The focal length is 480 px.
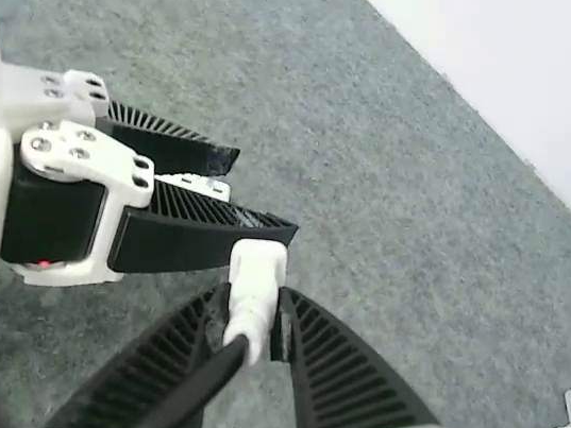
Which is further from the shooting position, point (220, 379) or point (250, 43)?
point (250, 43)

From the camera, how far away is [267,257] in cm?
12.8

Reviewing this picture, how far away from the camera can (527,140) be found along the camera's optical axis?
46.4 centimetres

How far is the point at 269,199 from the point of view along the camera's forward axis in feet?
1.106

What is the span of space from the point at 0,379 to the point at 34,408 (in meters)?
0.023

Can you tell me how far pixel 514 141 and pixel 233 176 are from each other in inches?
11.63

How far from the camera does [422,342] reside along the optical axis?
0.338 meters

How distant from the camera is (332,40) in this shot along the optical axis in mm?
416

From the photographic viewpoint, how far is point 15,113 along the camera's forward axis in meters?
0.134

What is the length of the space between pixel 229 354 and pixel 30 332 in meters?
0.208

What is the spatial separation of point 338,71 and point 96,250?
12.02 inches

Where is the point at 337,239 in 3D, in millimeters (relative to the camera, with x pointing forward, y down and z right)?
(344, 18, 37)

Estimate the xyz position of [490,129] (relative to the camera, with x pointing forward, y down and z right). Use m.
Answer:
(0.443, -0.079, 0.190)

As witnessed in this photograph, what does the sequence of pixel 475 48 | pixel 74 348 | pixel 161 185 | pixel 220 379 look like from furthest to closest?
pixel 475 48
pixel 74 348
pixel 161 185
pixel 220 379

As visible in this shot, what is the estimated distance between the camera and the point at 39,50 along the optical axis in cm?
31.9

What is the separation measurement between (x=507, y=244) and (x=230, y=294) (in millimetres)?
341

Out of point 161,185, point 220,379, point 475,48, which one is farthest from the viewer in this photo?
point 475,48

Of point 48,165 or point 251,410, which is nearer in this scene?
point 48,165

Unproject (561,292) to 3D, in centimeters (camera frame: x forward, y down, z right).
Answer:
(40.0, 6.5, 22.8)

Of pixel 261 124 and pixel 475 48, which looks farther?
pixel 475 48

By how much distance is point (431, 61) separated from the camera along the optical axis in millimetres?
450

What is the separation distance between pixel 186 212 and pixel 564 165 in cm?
42.6

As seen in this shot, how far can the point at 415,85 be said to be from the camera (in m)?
0.430
